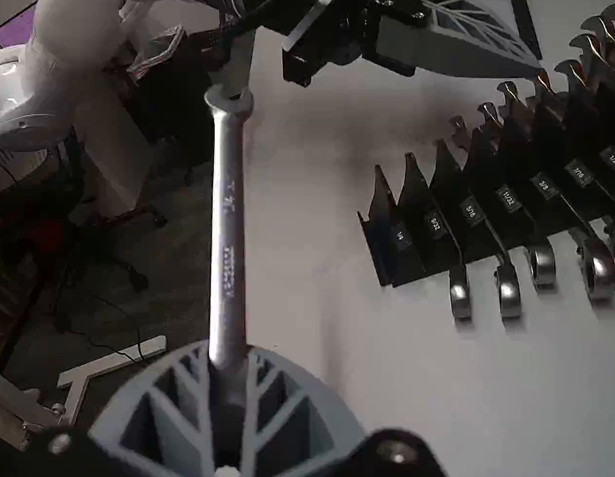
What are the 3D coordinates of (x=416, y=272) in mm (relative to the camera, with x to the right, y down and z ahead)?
(57, 18, 255)

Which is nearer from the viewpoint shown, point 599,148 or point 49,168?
point 599,148

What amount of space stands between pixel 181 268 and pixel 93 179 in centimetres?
76.1

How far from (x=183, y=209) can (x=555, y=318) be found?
2040 millimetres

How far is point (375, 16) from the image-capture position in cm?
24.7

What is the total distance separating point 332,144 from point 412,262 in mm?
156

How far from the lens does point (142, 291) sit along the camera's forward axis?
70.91 inches

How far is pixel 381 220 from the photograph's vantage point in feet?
0.912

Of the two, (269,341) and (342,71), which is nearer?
(269,341)

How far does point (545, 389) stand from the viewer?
0.194m

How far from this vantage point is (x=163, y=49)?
204.5cm

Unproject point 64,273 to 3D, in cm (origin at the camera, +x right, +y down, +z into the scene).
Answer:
(-109.8, 16.5, 200.5)

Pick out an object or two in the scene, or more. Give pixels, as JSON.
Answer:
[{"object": "slim chrome wrench", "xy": [227, 230]}]

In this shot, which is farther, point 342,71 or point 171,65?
point 171,65

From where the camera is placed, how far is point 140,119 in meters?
2.595

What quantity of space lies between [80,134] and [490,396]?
224.5 centimetres

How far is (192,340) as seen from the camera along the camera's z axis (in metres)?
1.520

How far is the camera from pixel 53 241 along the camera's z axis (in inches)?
79.49
